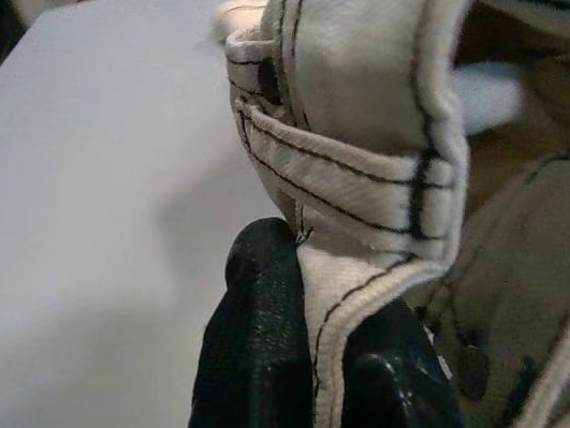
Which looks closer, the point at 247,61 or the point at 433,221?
the point at 433,221

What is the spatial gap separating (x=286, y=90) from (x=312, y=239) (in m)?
0.03

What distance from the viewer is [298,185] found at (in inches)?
2.76

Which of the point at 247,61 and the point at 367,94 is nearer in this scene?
the point at 367,94

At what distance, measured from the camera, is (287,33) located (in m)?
0.07

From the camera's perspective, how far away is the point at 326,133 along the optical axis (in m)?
0.07

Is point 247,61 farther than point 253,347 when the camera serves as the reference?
Yes

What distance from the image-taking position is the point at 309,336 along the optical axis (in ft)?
0.20

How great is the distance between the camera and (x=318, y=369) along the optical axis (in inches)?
2.31

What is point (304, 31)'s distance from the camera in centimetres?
6.3

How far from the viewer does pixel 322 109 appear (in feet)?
0.21

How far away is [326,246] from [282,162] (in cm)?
1.6

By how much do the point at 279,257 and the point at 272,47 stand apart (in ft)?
0.11

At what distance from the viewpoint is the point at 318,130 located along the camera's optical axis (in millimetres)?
67

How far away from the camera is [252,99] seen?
0.276 feet

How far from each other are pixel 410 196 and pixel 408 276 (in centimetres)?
1.1

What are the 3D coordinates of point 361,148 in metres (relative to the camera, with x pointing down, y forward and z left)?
(-0.009, 0.062, -0.011)

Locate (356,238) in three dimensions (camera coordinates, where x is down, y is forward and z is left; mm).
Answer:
(4, 63, -10)

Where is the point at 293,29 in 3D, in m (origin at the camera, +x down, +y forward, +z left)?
(-0.027, 0.065, -0.001)

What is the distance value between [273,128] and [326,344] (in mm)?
36

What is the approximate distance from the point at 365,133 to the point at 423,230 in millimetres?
15
